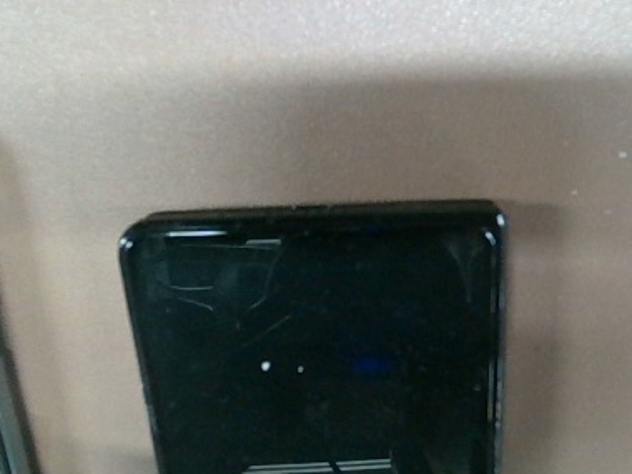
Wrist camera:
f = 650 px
Input: How far apart, point to point, are the phone at <321, 433> and pixel <60, 203>? No need to be exact. Write numbers in words.
Output: three inches
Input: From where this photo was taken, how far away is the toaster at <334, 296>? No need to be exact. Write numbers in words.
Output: not in frame
